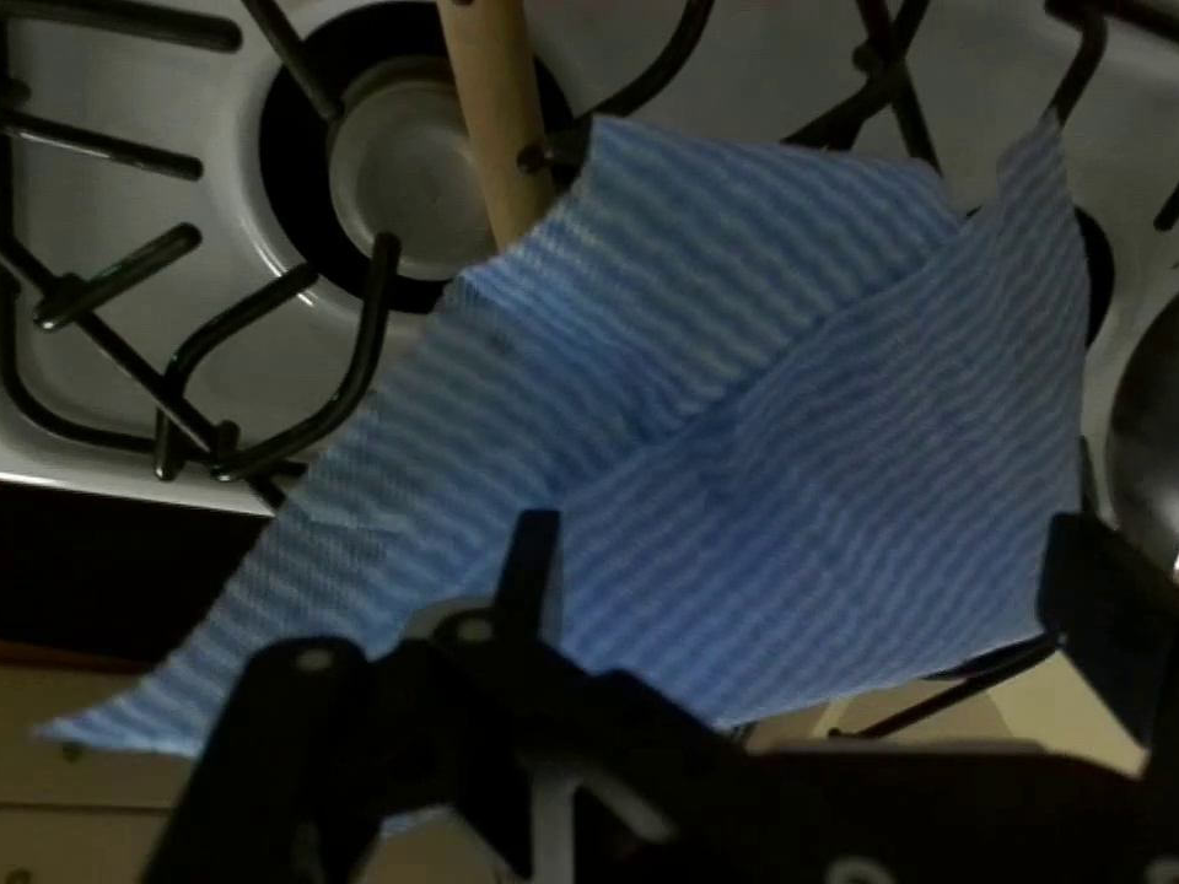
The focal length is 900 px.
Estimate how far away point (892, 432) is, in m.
0.180
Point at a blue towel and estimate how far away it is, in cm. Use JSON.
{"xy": [821, 491], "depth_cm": 17.6}
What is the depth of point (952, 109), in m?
0.299
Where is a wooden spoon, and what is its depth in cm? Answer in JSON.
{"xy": [498, 116], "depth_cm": 26.1}
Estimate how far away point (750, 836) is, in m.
0.073
